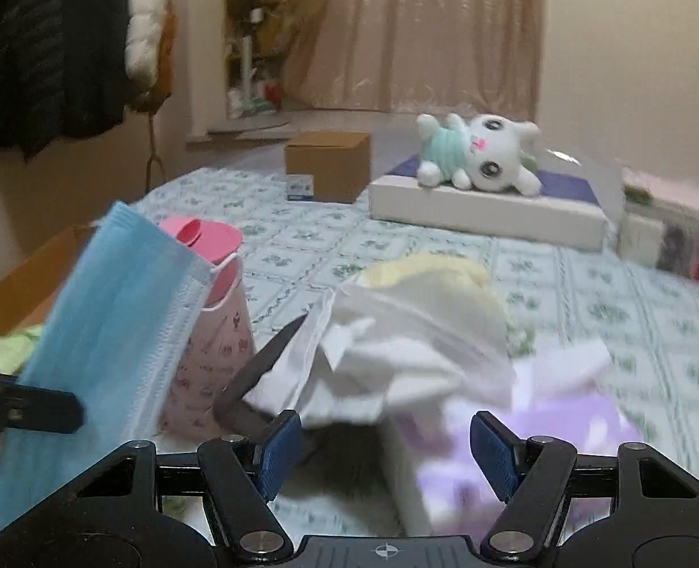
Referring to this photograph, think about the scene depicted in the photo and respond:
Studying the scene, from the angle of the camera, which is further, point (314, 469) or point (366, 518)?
point (314, 469)

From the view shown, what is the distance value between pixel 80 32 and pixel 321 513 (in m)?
1.247

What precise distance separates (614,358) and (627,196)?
11.78 inches

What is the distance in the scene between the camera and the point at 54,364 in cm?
15.5

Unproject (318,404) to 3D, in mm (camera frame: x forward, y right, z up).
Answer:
(208, -16, -60)

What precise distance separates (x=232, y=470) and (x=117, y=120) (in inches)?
50.22

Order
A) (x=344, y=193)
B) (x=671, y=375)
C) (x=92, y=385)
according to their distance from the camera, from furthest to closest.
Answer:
(x=344, y=193) → (x=671, y=375) → (x=92, y=385)

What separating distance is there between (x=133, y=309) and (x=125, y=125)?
172.5 centimetres

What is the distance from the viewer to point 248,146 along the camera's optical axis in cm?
172.1

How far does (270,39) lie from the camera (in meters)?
1.966

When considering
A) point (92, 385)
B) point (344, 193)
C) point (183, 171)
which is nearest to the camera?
point (92, 385)

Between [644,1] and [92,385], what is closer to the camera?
[92,385]

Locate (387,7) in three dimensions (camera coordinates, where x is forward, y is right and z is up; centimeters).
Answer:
(191.9, 16.6, 147.9)

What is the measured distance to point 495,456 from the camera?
0.099 m

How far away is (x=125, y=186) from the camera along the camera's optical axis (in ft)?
5.378

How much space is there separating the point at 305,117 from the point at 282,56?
0.499 meters

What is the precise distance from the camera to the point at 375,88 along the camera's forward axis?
7.037 feet

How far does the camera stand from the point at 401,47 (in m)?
1.989

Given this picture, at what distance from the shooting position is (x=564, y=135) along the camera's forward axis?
4.127 ft

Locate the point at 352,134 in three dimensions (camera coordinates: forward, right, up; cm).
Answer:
(80.7, 0.2, 29.4)

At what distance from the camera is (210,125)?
6.186 feet

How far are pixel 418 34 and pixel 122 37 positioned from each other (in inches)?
59.46

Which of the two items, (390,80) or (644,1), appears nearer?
(644,1)
